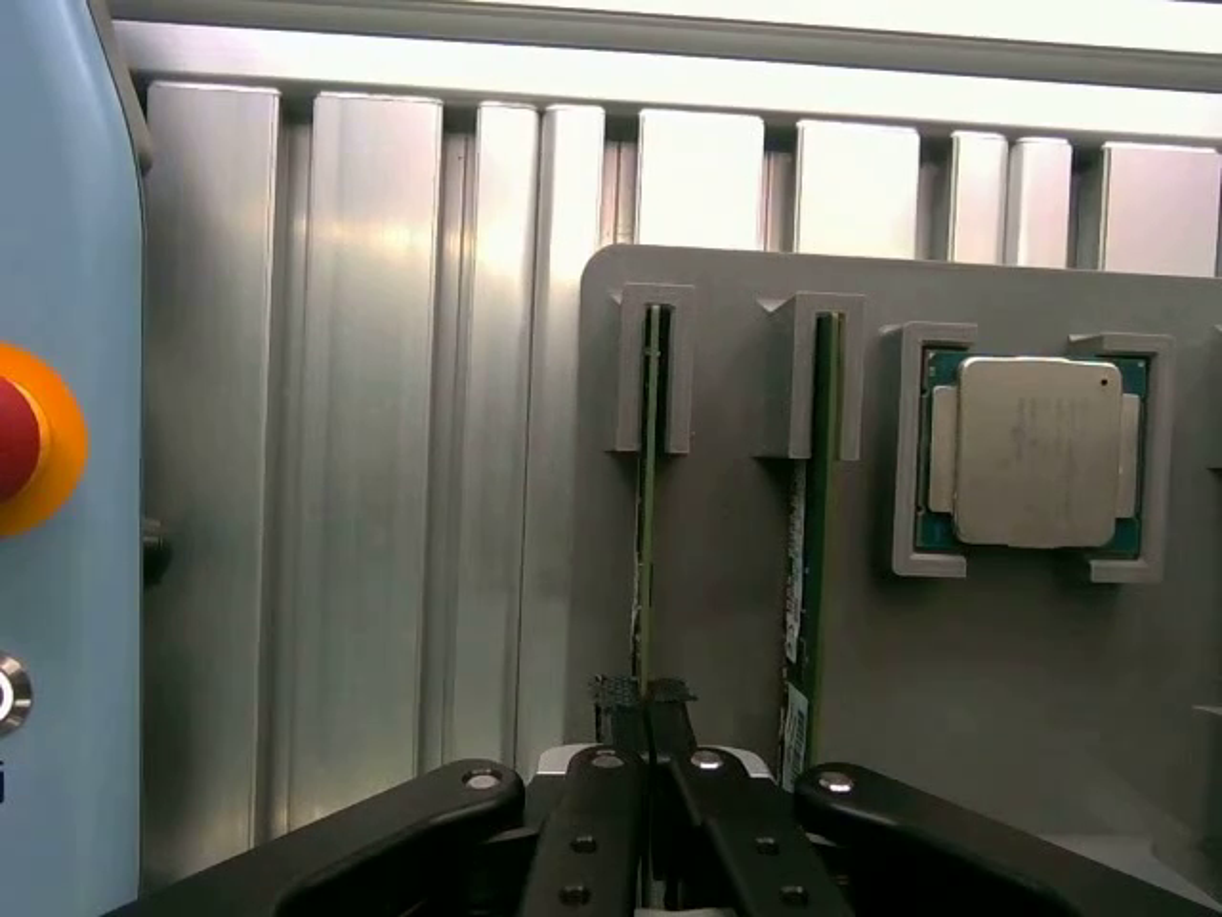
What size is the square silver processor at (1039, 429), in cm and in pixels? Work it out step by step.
True size ≈ 4.4 cm
Endpoints: (1034, 548), (1043, 357)
Apparent size = √((1043 − 1034)² + (548 − 357)²) = 191 px
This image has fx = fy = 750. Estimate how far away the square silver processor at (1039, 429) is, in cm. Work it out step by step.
Distance = focal length × true size ÷ apparent size = 750 × 4.4 ÷ 191 = 17.3 cm
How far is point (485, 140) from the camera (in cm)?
18.5
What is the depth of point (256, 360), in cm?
18.3
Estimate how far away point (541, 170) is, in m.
0.187
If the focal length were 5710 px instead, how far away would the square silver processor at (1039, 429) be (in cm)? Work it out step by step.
Distance = focal length × true size ÷ apparent size = 5710 × 4.4 ÷ 191 = 131.5 cm
